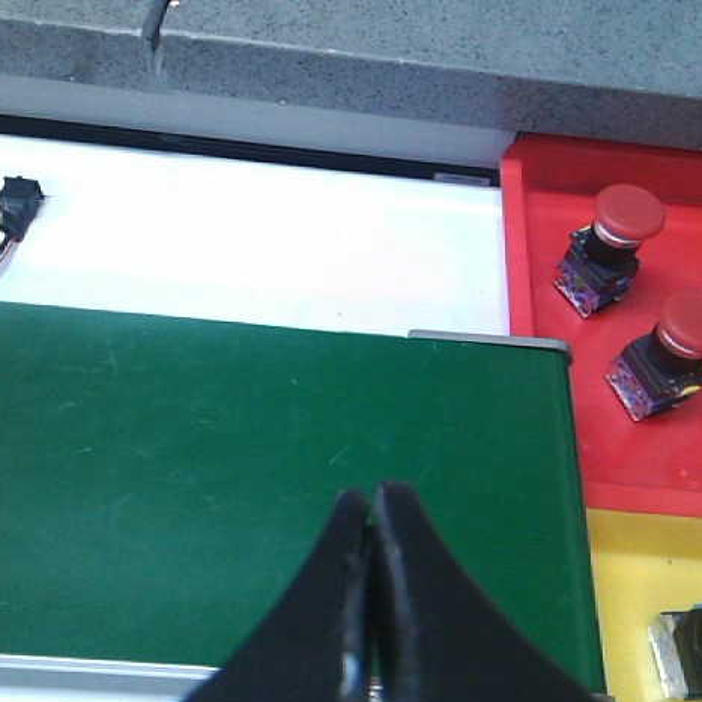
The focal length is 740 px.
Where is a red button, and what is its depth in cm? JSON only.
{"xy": [696, 322], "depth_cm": 35.6}
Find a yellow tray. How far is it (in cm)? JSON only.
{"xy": [657, 564], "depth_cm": 36.8}
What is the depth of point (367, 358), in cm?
34.0
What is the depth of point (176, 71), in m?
0.429
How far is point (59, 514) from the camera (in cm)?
29.0
